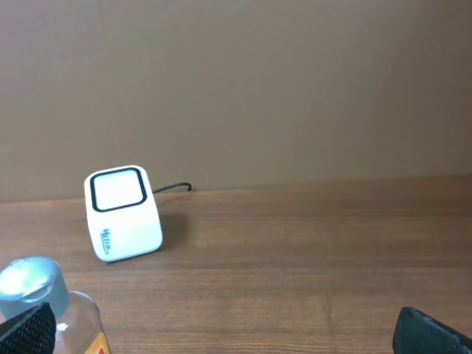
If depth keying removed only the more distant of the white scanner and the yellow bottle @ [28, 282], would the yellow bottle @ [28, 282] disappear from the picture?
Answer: no
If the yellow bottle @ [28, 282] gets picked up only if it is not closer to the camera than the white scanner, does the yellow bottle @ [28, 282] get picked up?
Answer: no
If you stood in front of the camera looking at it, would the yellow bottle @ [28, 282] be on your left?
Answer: no
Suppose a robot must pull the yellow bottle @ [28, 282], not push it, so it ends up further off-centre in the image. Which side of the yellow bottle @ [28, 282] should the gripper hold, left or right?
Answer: left
